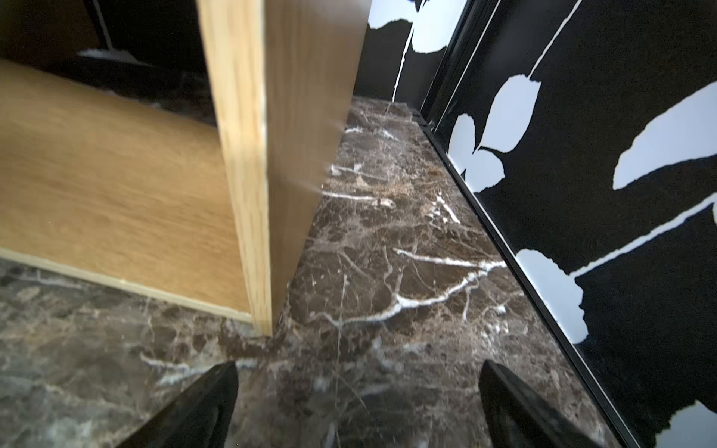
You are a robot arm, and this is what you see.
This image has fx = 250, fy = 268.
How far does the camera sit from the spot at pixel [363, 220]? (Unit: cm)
Estimated at 23.7cm.

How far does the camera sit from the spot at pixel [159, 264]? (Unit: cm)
14.9cm, roughly.

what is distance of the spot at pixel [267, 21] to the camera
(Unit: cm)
Depth: 4.9cm.

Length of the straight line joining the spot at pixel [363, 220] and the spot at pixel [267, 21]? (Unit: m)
It comes to 0.193m.

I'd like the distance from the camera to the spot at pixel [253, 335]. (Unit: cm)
That's 15.5cm.

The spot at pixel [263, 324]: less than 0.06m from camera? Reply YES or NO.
NO.

